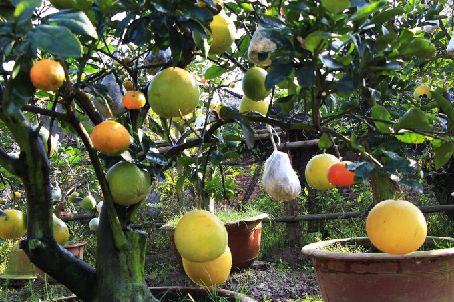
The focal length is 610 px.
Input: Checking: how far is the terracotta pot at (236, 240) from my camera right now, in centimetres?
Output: 323.8
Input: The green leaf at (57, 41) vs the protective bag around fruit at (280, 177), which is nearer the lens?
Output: green leaf
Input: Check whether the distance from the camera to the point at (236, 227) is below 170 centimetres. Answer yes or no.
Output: No.
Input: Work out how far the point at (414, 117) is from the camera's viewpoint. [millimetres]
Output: 1243
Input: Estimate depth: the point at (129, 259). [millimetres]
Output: 1494
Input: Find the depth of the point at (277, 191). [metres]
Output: 1.632
